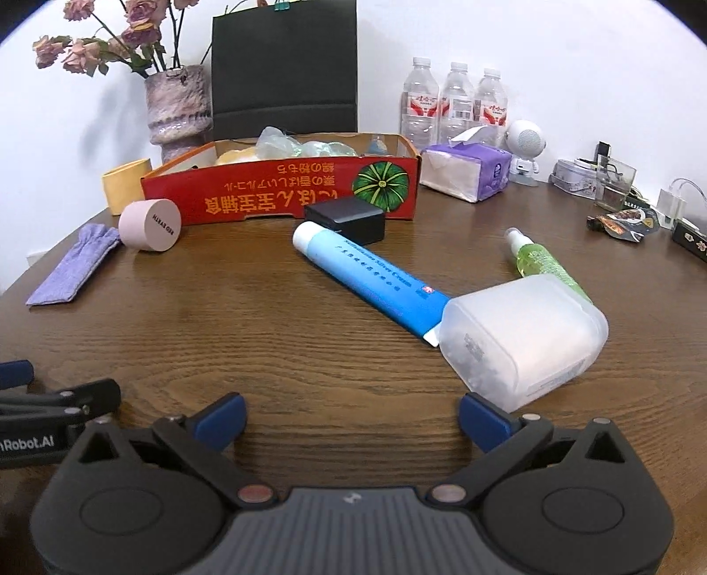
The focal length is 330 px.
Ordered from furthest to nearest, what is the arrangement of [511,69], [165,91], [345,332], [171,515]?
[511,69], [165,91], [345,332], [171,515]

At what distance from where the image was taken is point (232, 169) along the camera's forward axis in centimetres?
30.0

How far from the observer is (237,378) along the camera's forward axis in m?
0.167

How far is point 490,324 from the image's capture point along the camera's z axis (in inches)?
5.51

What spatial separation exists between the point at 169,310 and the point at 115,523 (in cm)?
20.5

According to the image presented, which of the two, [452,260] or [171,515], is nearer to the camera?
[171,515]

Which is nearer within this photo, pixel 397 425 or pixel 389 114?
pixel 397 425

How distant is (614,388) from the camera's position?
0.155 metres

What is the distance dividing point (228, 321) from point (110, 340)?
95mm

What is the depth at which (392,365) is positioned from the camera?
0.176 meters

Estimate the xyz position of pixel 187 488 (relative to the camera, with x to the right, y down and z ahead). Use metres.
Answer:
(-0.033, 0.033, 0.052)

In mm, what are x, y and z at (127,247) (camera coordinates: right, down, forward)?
(-263, -84, 309)

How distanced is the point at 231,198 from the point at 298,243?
13.5 cm

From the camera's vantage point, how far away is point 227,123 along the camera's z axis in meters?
0.457

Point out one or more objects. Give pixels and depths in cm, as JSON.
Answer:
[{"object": "red cardboard box", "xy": [283, 190], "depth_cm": 31.9}]

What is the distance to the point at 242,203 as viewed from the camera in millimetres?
328

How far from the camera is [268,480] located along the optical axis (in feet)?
0.404

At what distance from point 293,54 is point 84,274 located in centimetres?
43.2
